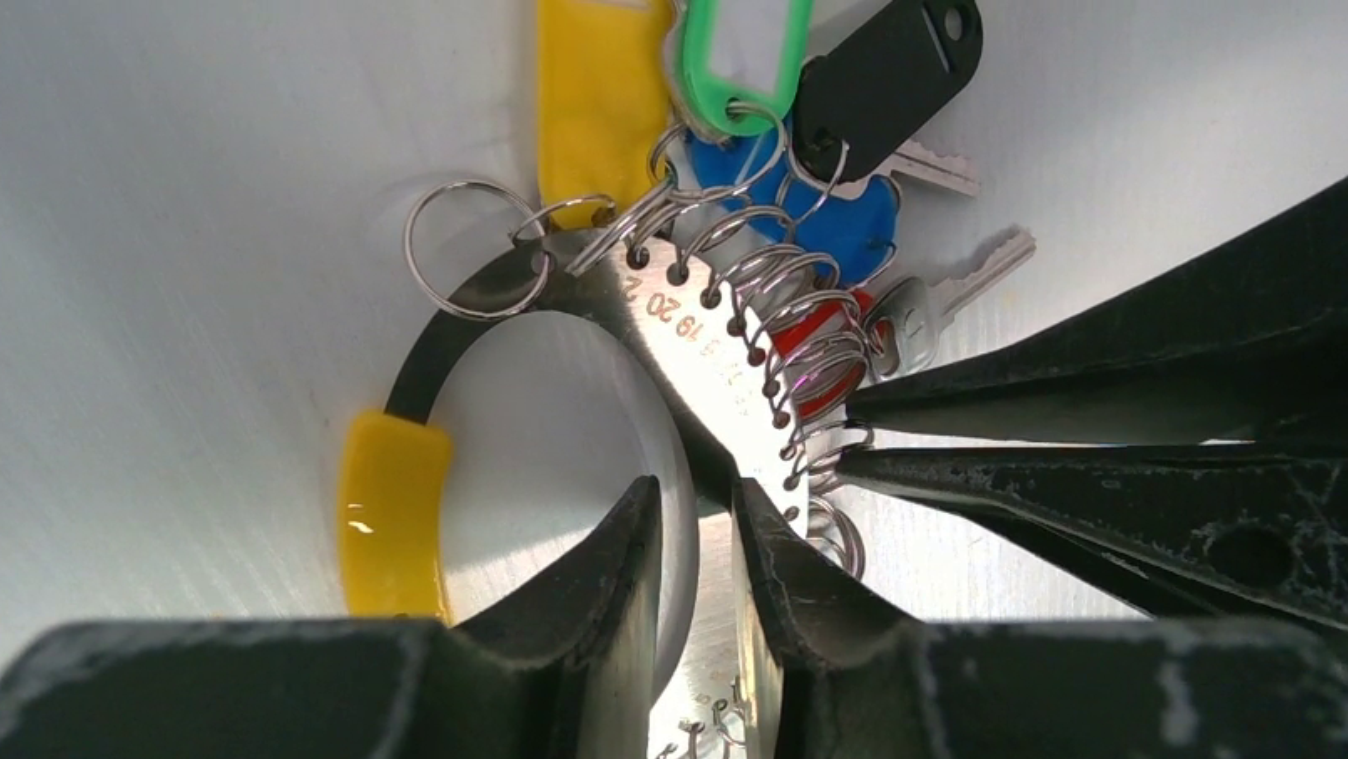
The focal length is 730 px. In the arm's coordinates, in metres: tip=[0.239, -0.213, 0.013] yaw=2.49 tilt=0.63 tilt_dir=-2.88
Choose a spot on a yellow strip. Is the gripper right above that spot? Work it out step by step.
Yellow strip: pixel (601, 92)
Where the gripper would land: (686, 483)
Offset right in the image ≈ -0.015 m
Offset up in the image ≈ 0.076 m
Image right, in the arm's axes = (cos(yaw), sin(yaw)) = (cos(2.49), sin(2.49)) = (-0.795, 0.606)
Image up, in the arm's axes = (-sin(yaw), cos(yaw)) = (-0.606, -0.795)
Move = offset right × image right + offset up × image up = -0.015 × (-0.795, 0.606) + 0.076 × (-0.606, -0.795) = (-0.034, -0.070) m
Target = tip + move = (0.239, -0.213) + (-0.034, -0.070) = (0.205, -0.283) m
Length of the move = √((-0.034)² + (-0.070)²) = 0.078 m
Lined up (within 0.02 m)? 0.078 ≥ 0.02, so no
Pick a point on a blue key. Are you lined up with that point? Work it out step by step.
Blue key: pixel (848, 230)
Where the gripper would land: (686, 483)
Offset right in the image ≈ 0.033 m
Offset up in the image ≈ 0.051 m
Image right, in the arm's axes = (cos(yaw), sin(yaw)) = (cos(2.49), sin(2.49)) = (-0.795, 0.606)
Image up, in the arm's axes = (-sin(yaw), cos(yaw)) = (-0.606, -0.795)
Move = offset right × image right + offset up × image up = 0.033 × (-0.795, 0.606) + 0.051 × (-0.606, -0.795) = (-0.057, -0.021) m
Target = tip + move = (0.239, -0.213) + (-0.057, -0.021) = (0.182, -0.234) m
Length of the move = √((-0.057)² + (-0.021)²) = 0.061 m
Lined up (within 0.02 m)? 0.061 ≥ 0.02, so no
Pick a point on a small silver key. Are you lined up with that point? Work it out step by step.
Small silver key: pixel (946, 171)
Where the gripper would land: (686, 483)
Offset right in the image ≈ 0.059 m
Offset up in the image ≈ 0.061 m
Image right, in the arm's axes = (cos(yaw), sin(yaw)) = (cos(2.49), sin(2.49)) = (-0.795, 0.606)
Image up, in the arm's axes = (-sin(yaw), cos(yaw)) = (-0.606, -0.795)
Move = offset right × image right + offset up × image up = 0.059 × (-0.795, 0.606) + 0.061 × (-0.606, -0.795) = (-0.084, -0.013) m
Target = tip + move = (0.239, -0.213) + (-0.084, -0.013) = (0.155, -0.226) m
Length of the move = √((-0.084)² + (-0.013)²) = 0.085 m
Lined up (within 0.02 m)? 0.085 ≥ 0.02, so no
